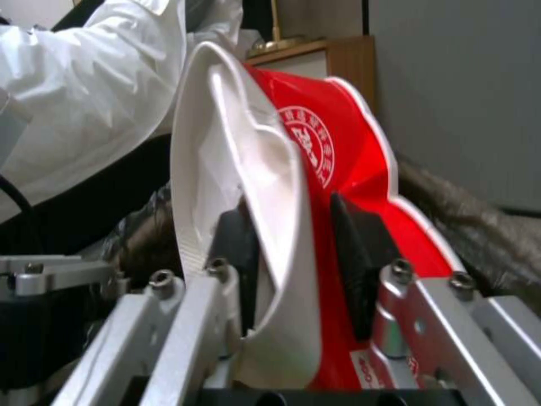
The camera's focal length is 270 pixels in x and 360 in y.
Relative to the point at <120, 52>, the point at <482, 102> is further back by 151 millimetres.
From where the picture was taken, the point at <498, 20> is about 679 millimetres away.
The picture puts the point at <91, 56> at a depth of 563 millimetres.
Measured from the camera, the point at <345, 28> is 908 millimetres away.
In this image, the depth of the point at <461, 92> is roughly 772 millimetres.
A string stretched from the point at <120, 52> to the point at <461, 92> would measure 892 millimetres.
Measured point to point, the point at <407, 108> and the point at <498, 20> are 262 millimetres apart.
